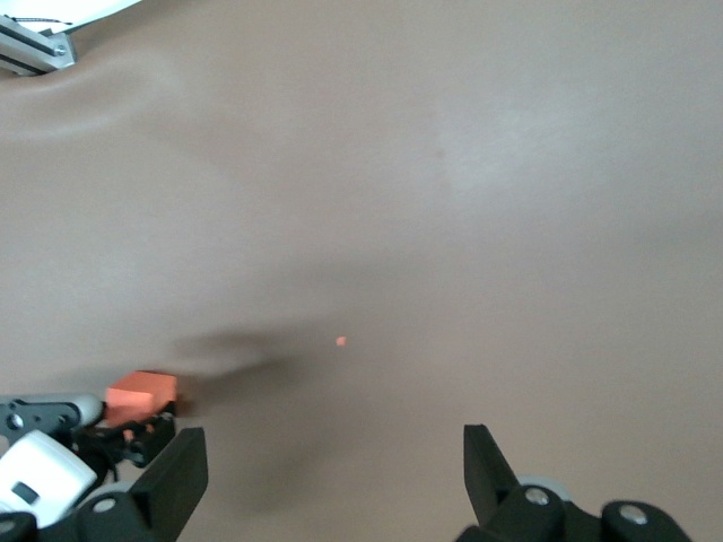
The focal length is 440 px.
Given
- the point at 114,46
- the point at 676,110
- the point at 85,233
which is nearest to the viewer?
the point at 676,110

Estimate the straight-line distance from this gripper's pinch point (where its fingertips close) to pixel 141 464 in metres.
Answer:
0.37

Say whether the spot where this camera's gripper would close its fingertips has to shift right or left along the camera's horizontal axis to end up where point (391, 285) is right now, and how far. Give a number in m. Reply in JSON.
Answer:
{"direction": "right", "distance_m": 0.045}

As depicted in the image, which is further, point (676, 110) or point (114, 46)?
point (114, 46)

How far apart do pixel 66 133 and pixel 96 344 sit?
0.28 meters

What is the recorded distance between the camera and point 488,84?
0.51 m

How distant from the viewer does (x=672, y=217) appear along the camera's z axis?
512 millimetres

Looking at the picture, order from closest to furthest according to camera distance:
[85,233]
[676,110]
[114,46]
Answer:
[676,110], [114,46], [85,233]

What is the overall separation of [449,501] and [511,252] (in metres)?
0.35

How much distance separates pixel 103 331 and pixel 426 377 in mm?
442

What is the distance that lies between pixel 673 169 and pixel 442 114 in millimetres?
277

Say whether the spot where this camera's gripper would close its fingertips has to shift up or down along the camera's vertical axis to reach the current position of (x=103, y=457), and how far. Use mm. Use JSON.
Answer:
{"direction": "down", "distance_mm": 121}

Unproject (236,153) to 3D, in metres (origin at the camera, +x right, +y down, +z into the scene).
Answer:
(-0.159, -0.150, 0.544)

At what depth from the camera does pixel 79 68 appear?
54.2 centimetres

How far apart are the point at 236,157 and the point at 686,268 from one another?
56.4cm

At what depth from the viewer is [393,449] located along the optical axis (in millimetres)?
585

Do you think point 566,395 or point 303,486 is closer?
point 566,395

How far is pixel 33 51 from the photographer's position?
0.51 metres

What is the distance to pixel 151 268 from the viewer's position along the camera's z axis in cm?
57.4

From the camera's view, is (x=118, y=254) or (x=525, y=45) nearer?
(x=525, y=45)

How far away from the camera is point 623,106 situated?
499 mm

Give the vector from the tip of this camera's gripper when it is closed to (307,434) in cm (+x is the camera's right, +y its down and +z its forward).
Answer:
(-6.6, 16.0, 43.0)

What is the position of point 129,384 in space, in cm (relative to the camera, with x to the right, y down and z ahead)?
(-29.6, 14.1, 54.6)

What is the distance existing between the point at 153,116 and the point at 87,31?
0.422ft

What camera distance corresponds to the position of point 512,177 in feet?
1.71

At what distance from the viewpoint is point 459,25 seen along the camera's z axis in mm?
501

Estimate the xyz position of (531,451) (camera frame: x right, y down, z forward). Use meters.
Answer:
(0.219, 0.234, 0.568)
